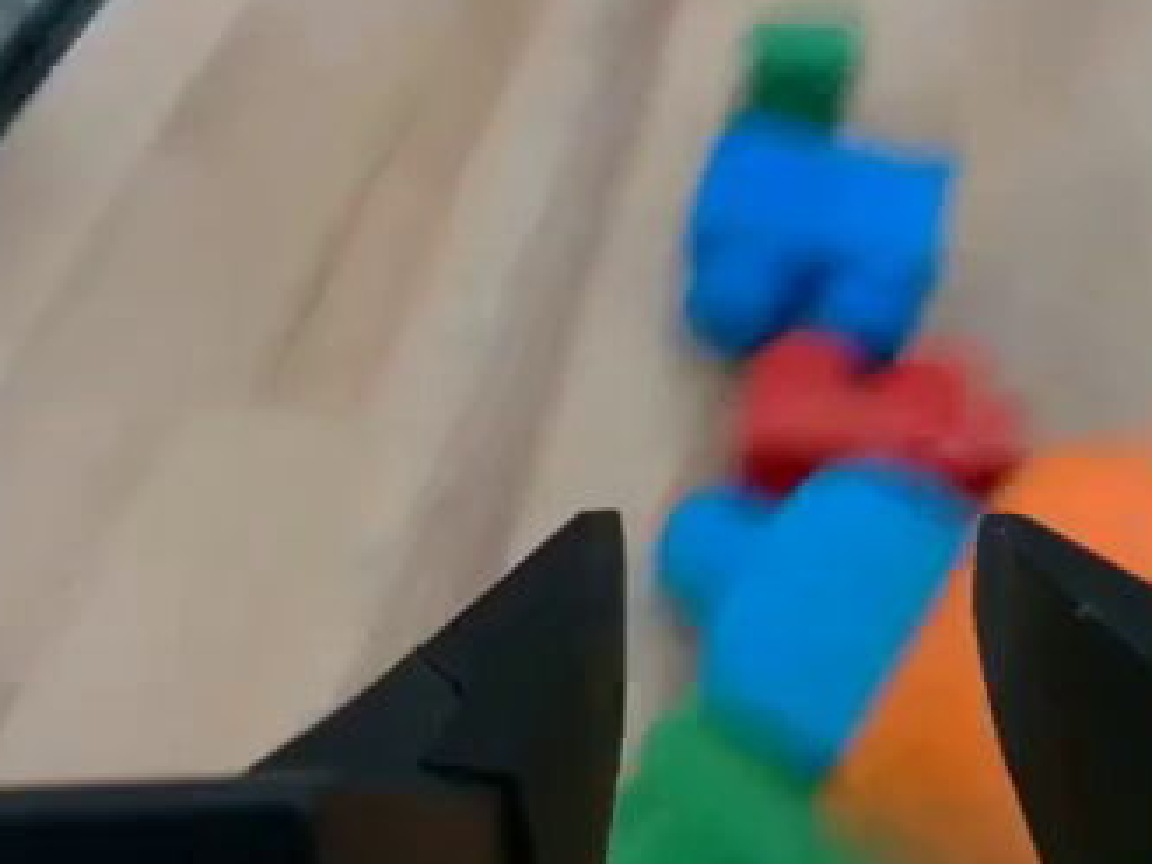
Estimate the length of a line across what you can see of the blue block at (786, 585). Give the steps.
Physical span ≈ 5.9 cm
Edge pixels: (714, 700), (863, 463)
Span in the image = √((863 - 714)² + (700 - 463)²) = 280 px
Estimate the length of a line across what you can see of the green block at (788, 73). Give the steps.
Physical span ≈ 3.1 cm
Edge pixels: (747, 73), (856, 73)
Span in the image = 856 - 747 = 109 px
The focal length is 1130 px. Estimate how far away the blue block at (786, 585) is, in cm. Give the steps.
Depth = focal length · physical span / span in the image = 1130 · 5.9 / 280 = 23.8 cm
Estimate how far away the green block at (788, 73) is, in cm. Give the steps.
Depth = focal length · physical span / span in the image = 1130 · 3.1 / 109 = 32.1 cm
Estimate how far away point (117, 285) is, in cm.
30.0
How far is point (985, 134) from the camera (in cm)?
35.0
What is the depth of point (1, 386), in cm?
28.0
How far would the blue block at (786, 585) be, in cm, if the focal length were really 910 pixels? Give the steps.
Depth = focal length · physical span / span in the image = 910 · 5.9 / 280 = 19.2 cm
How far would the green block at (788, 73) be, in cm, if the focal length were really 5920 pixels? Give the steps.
Depth = focal length · physical span / span in the image = 5920 · 3.1 / 109 = 168.4 cm
